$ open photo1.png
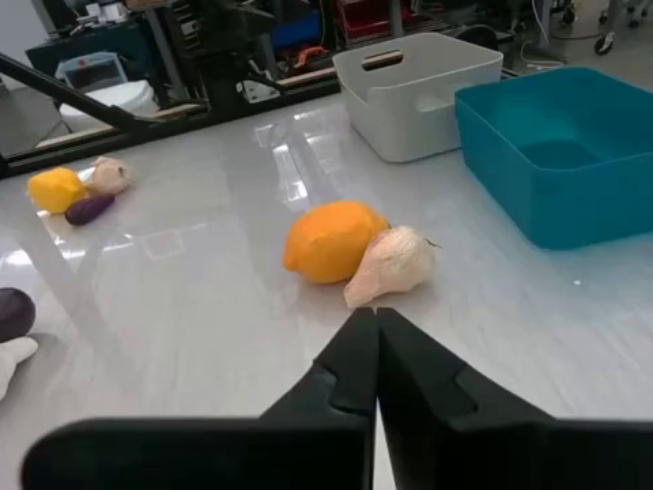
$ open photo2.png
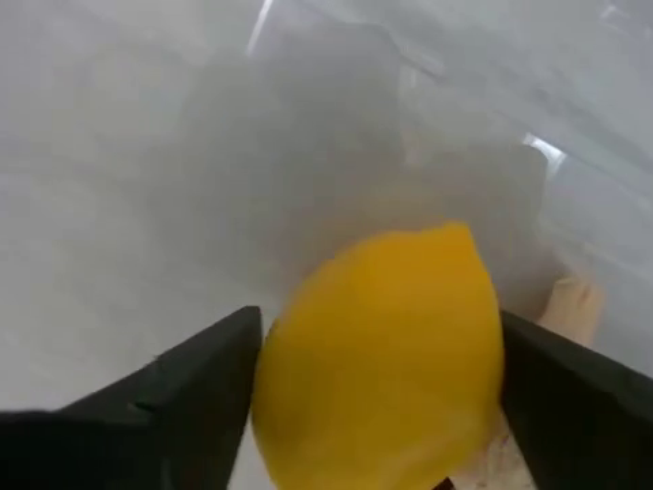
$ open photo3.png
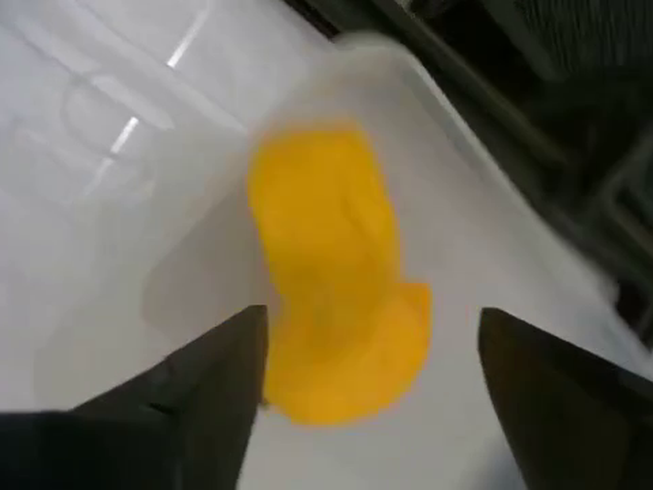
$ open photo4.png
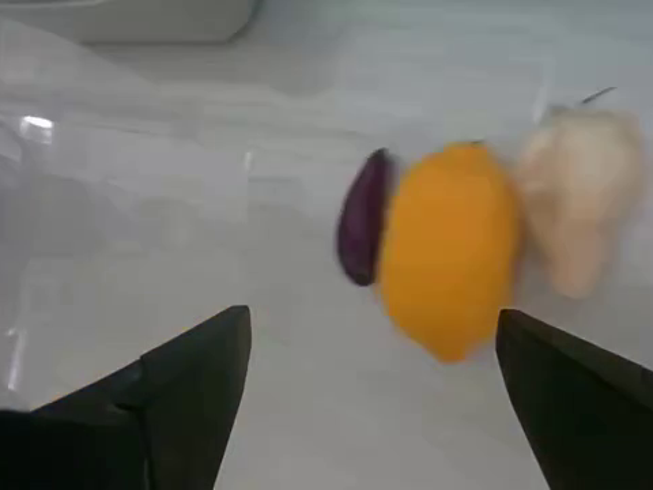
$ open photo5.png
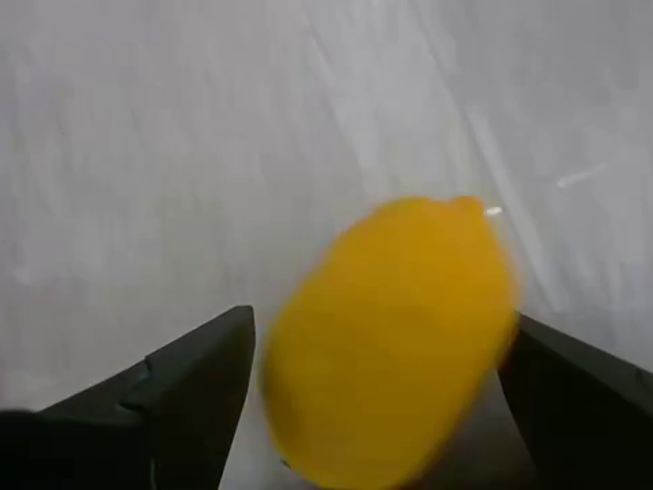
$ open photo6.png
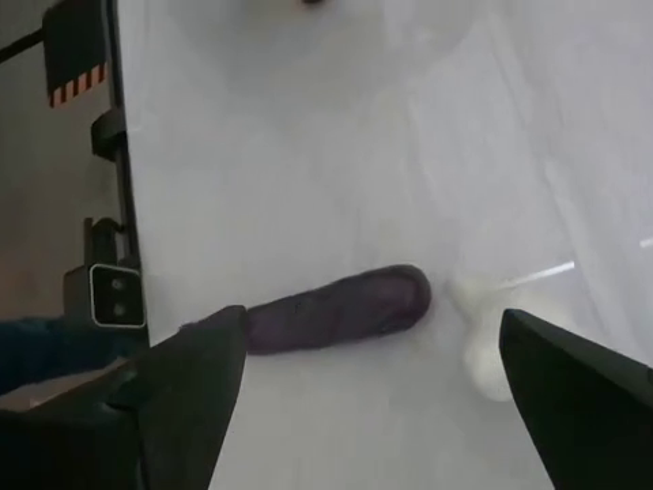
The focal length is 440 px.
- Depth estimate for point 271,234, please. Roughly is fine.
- About 297 millimeters.
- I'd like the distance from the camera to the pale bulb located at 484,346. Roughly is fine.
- About 239 millimeters.
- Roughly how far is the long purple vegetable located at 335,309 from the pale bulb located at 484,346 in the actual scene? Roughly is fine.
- About 85 millimeters.
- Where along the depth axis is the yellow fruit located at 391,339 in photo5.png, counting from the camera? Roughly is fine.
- About 89 millimeters.
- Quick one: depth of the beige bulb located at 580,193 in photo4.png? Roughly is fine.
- About 136 millimeters.
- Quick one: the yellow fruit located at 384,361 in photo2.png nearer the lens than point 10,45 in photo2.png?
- Yes.
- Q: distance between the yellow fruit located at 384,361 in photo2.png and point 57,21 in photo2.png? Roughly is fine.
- About 106 millimeters.
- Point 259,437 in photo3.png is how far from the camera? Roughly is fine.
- About 197 millimeters.
